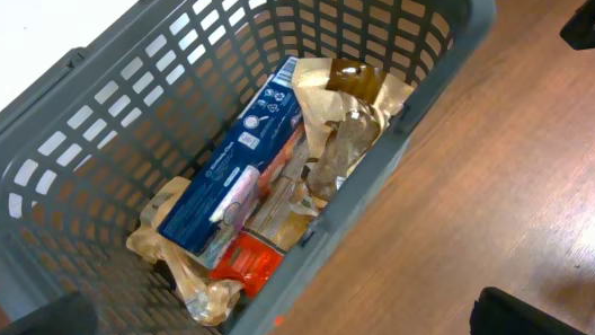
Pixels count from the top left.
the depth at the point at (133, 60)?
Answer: 379 mm
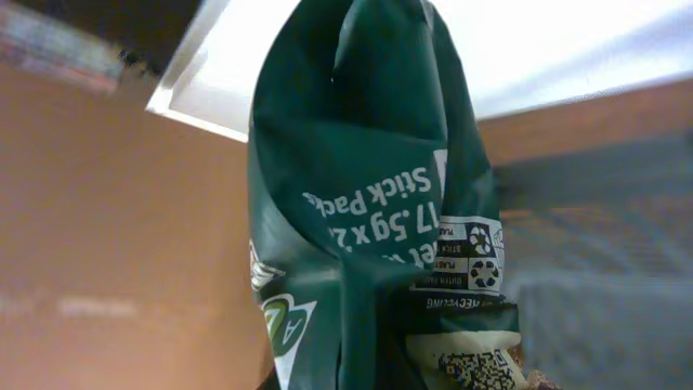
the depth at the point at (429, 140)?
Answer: 89 mm
